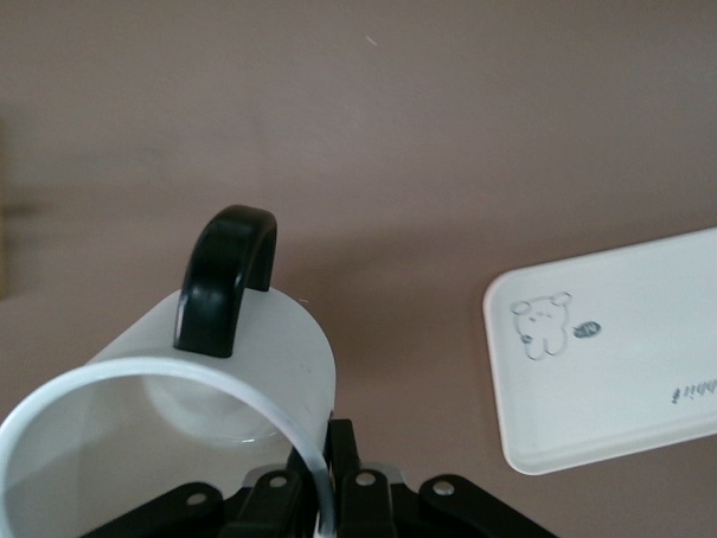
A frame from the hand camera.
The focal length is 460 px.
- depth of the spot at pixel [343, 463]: 12.8cm.
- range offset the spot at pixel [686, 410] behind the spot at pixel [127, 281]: 7.5cm.
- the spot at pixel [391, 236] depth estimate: 41.9cm.
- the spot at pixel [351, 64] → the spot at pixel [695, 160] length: 33.4cm.
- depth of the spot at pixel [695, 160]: 43.1cm.
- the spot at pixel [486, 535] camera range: 9.3cm.
